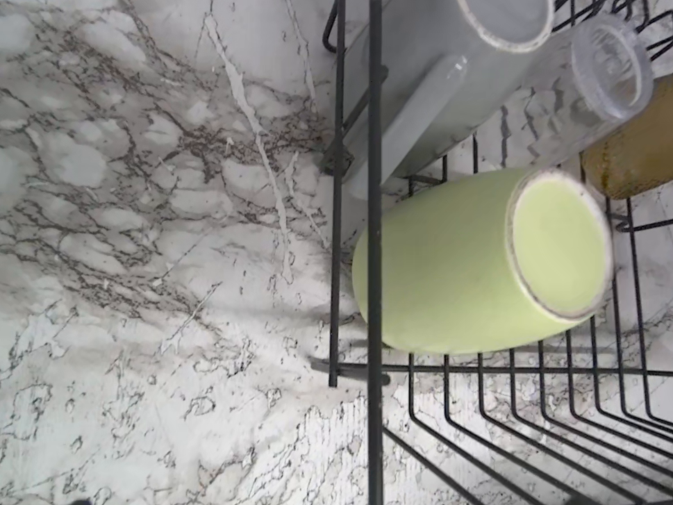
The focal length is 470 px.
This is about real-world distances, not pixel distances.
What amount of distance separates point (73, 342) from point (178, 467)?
77mm

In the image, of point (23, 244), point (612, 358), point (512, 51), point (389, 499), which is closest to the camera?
point (512, 51)

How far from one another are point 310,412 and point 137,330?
10.2 cm

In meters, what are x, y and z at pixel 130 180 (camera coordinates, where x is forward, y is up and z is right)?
(0.240, 0.035, -0.108)

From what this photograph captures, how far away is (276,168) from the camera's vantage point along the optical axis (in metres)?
0.28

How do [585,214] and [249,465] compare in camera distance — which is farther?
[249,465]

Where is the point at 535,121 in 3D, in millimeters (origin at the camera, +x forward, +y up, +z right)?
(287, 74, 120)

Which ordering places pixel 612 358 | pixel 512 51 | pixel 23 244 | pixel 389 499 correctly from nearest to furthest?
pixel 512 51 → pixel 23 244 → pixel 389 499 → pixel 612 358

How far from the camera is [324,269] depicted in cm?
27.9

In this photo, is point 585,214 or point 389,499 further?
point 389,499

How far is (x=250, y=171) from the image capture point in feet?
0.88

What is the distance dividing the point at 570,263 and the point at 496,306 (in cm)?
3.3

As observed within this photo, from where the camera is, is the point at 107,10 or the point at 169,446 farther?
the point at 107,10

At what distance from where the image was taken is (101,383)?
0.22 metres

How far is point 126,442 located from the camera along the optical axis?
0.22 m

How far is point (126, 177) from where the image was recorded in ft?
0.79

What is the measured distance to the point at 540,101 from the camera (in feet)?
0.91

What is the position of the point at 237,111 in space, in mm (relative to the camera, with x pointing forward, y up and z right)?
(272, 77, -58)

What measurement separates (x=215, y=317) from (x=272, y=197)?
0.07 metres

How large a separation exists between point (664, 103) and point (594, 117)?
0.08 meters

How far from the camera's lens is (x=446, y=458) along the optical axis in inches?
11.58

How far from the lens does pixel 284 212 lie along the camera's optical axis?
0.898ft

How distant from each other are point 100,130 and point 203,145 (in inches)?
2.08
